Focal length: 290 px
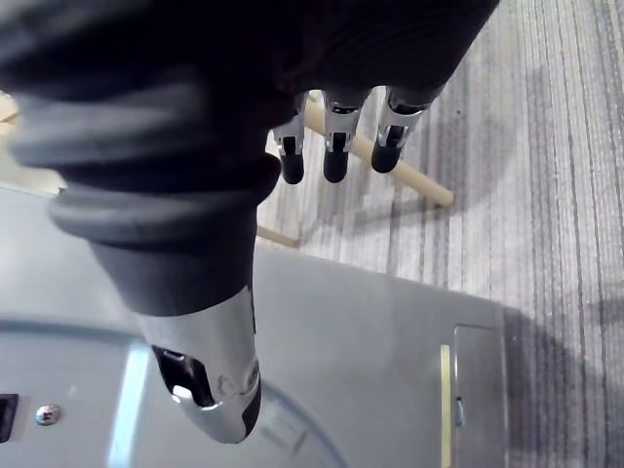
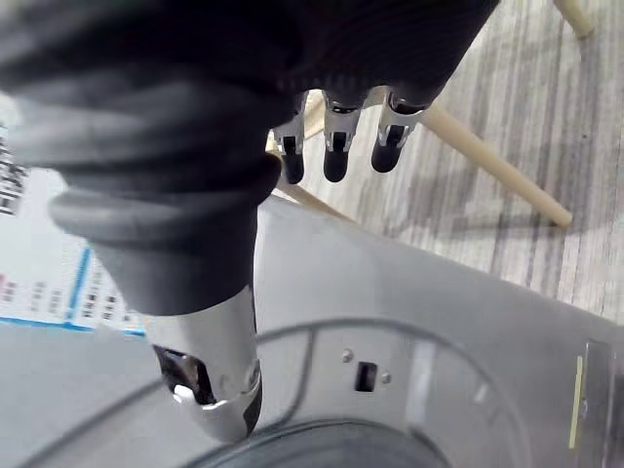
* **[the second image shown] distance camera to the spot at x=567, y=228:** 46 cm
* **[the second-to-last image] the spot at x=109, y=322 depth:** 14 cm
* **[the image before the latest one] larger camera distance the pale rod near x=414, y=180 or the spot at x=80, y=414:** The pale rod near x=414, y=180
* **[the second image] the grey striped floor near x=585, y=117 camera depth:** 47 cm
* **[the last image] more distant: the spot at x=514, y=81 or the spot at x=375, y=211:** The spot at x=375, y=211
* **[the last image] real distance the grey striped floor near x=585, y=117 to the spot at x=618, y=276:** 27 cm
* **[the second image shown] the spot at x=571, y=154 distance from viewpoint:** 48 cm
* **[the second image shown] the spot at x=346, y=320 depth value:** 18 cm
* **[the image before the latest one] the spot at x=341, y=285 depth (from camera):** 23 cm
